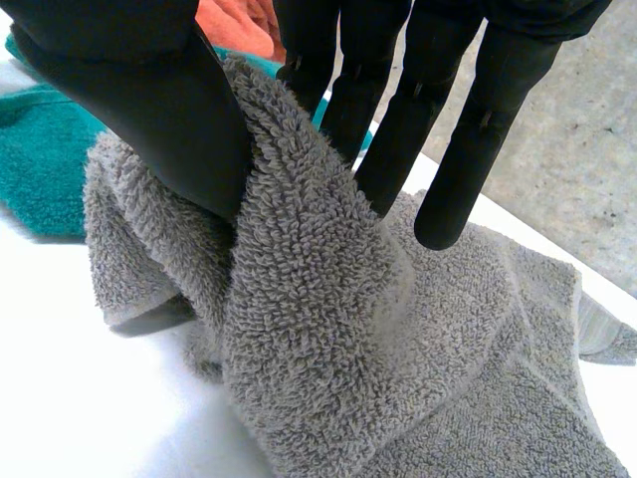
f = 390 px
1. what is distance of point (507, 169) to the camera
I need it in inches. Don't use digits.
Twenty-four inches.
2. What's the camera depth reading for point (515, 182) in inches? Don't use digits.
Twenty-four inches.
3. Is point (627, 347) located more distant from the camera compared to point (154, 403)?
Yes.
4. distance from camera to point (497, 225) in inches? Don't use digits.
Twenty-one inches.
